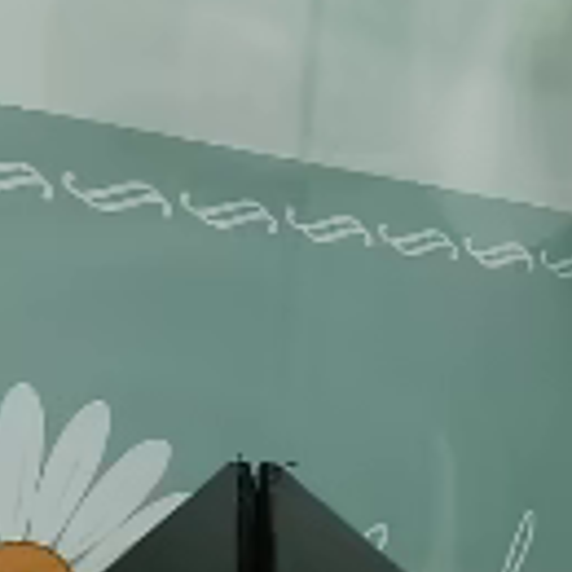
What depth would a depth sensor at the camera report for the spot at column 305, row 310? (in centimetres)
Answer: 32.1 cm
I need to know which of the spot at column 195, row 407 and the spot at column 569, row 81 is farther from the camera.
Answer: the spot at column 569, row 81
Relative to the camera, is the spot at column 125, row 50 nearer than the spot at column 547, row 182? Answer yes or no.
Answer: yes
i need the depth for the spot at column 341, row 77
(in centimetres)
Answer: 32.8 cm
